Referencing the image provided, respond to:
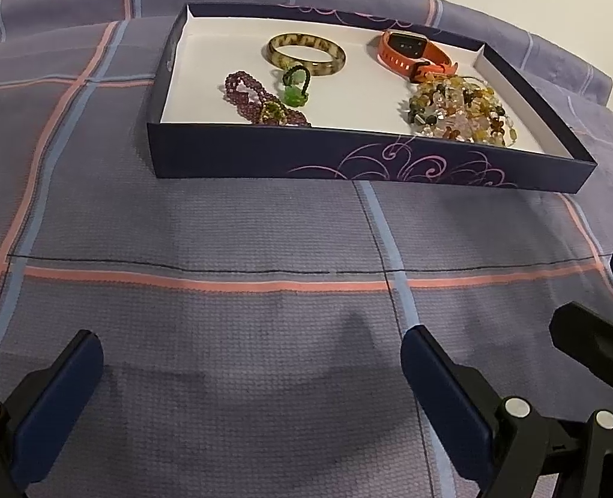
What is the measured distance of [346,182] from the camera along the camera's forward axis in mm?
185

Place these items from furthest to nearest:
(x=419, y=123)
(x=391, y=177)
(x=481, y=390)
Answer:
(x=419, y=123), (x=391, y=177), (x=481, y=390)

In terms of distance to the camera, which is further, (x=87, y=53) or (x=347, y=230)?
(x=87, y=53)

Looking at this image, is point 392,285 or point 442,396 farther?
point 392,285

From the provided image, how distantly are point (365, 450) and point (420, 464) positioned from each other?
0.022 metres

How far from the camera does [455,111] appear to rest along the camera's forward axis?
0.224m

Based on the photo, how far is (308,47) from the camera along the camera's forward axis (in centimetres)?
27.4

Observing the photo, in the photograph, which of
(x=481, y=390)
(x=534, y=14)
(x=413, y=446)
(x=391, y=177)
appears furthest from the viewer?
(x=534, y=14)

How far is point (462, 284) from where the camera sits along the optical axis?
160mm

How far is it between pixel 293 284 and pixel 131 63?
0.681 feet

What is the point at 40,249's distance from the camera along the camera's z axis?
0.126 m

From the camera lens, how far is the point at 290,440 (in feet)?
0.357

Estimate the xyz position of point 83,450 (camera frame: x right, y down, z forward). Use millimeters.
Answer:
(-68, 66, 89)

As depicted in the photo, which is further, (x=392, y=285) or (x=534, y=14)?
(x=534, y=14)

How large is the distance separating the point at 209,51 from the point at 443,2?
0.299 m

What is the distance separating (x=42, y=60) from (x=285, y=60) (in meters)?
0.198

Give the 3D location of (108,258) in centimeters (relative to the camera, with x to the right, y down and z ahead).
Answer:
(-7.9, 0.5, 13.2)

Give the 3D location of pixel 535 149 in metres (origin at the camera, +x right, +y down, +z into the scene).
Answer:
(0.191, -0.076, 0.253)

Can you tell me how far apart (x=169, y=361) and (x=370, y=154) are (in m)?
0.127

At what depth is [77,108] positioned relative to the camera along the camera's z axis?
0.597ft

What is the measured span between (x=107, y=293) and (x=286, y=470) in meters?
0.091

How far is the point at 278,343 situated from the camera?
0.128 metres

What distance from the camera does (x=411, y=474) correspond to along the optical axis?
0.353ft
